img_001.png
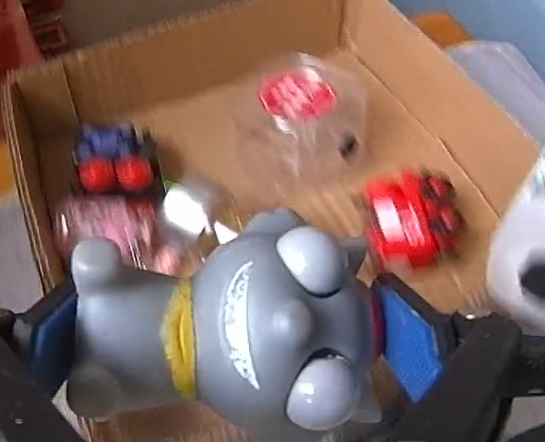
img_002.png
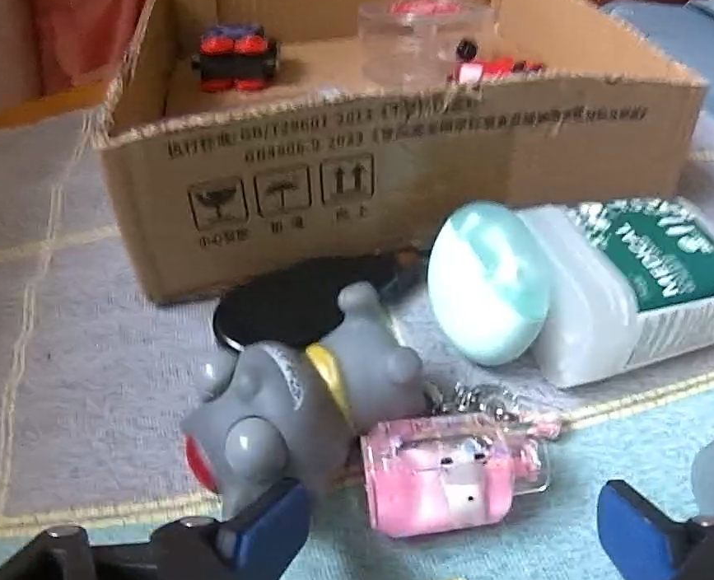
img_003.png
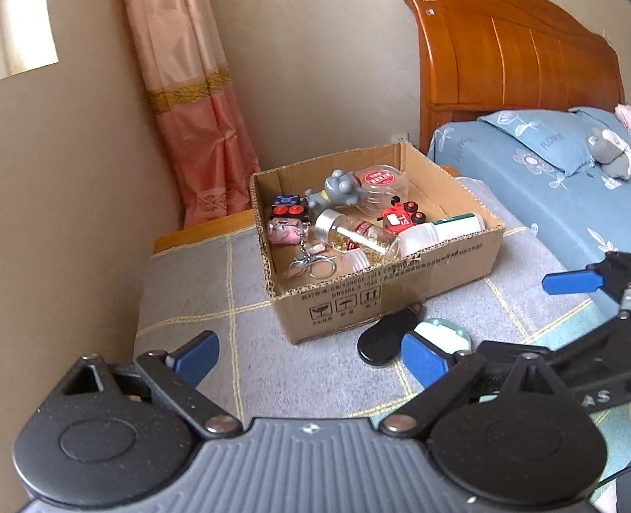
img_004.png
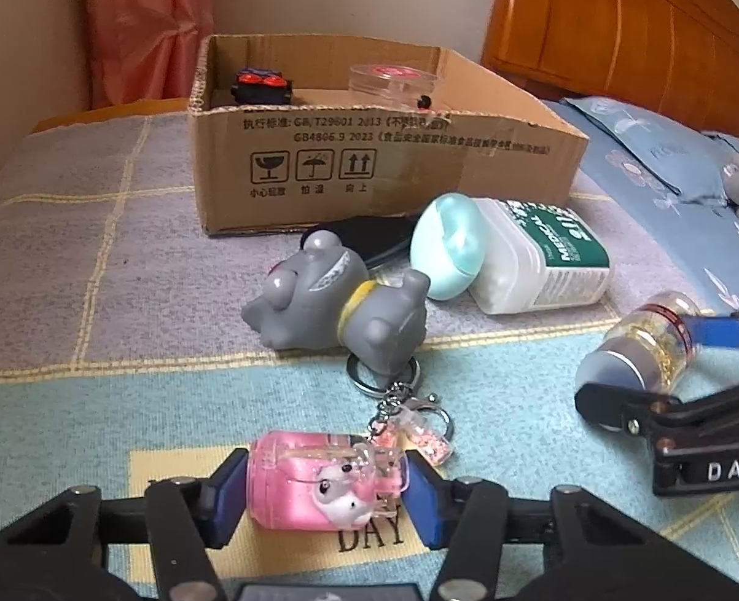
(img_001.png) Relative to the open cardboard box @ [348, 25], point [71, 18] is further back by 65 cm.
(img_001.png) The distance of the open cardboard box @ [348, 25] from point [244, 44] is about 9 cm.
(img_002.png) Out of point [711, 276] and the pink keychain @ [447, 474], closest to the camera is the pink keychain @ [447, 474].
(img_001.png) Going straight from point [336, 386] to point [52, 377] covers 5 cm.
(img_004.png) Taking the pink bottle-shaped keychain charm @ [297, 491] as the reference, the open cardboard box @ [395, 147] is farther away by 13 cm.
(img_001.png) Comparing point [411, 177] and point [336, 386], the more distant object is point [411, 177].
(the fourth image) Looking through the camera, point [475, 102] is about 41 cm away.
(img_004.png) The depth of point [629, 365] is 18 cm.
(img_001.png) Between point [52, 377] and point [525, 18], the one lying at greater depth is point [525, 18].
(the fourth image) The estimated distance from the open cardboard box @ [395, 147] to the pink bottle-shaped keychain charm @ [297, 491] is 19 cm.
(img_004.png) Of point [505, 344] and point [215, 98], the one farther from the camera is point [215, 98].
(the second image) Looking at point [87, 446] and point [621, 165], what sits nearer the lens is point [87, 446].
